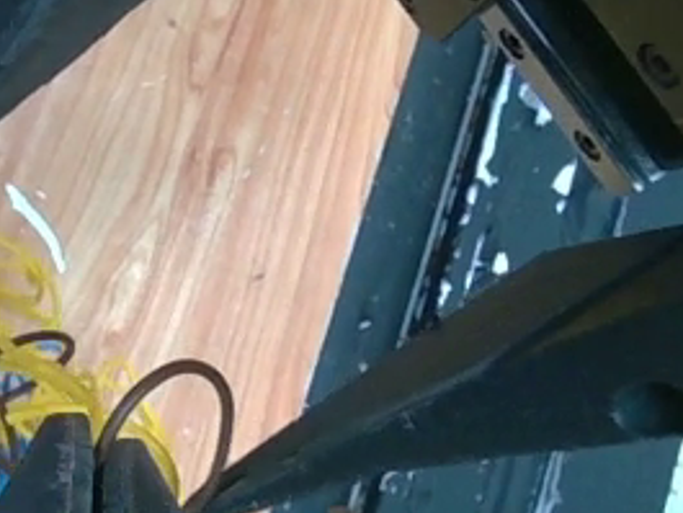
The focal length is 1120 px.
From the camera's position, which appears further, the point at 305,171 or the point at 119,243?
the point at 305,171

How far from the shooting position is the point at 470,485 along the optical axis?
0.426 m

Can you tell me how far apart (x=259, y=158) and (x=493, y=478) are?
14.8 cm

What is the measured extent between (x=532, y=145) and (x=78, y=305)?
18.9 cm

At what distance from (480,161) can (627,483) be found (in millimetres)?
136

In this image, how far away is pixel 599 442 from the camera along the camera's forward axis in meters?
0.141

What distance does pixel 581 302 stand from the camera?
144 millimetres

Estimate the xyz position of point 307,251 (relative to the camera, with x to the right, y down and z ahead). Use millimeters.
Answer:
(-14, -2, 405)

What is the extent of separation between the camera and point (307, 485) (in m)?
0.162

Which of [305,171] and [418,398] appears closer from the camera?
[418,398]

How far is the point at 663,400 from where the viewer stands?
13.8cm

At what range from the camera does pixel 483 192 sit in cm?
44.1

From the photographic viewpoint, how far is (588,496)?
1.460ft

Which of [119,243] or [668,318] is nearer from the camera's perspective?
[668,318]

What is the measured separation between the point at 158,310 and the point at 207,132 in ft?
0.213

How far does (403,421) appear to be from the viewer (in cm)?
15.2

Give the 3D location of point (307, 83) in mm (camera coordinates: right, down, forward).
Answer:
(-14, -62, 410)

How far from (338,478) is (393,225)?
0.886ft

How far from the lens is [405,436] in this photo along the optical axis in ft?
0.500

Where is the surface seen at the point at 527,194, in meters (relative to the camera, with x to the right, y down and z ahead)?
(0.067, -0.023, 0.450)

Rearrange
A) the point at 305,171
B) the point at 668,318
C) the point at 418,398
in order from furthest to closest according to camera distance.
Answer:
the point at 305,171, the point at 418,398, the point at 668,318

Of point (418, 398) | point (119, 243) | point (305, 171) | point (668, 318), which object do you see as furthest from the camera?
point (305, 171)

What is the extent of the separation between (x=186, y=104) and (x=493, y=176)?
124 mm
